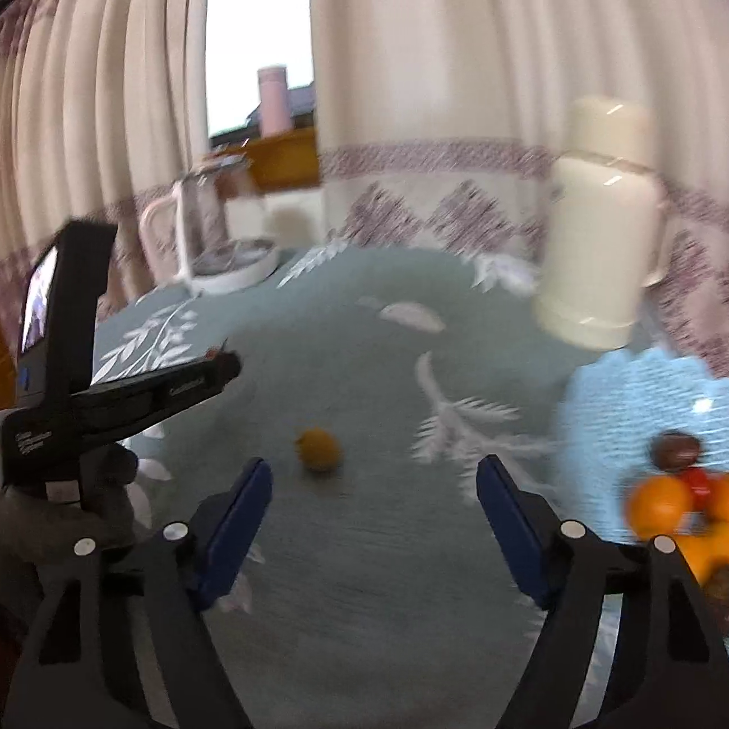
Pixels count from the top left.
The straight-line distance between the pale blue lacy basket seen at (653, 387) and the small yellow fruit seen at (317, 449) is 24.2 cm.
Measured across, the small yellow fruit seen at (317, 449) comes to 2.8 cm.
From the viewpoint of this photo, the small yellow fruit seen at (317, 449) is 20.4 cm away.
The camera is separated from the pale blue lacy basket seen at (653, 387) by 19.3 cm.
